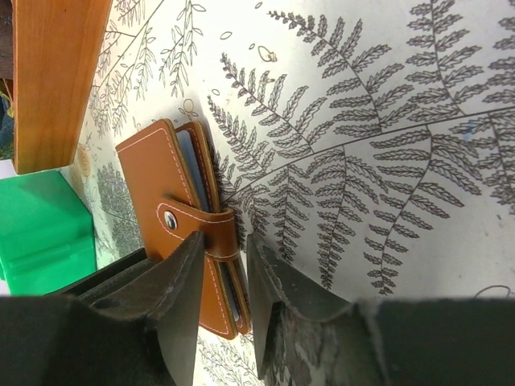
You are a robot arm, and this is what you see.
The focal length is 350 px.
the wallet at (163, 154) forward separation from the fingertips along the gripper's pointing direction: 3.6 centimetres
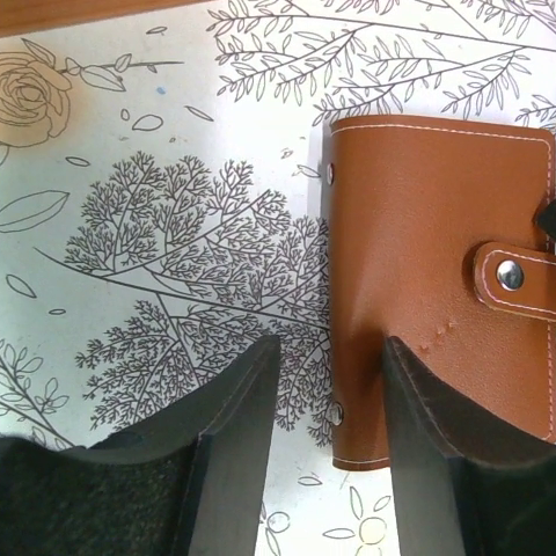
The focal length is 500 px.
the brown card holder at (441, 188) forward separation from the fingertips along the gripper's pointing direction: 4.0 centimetres
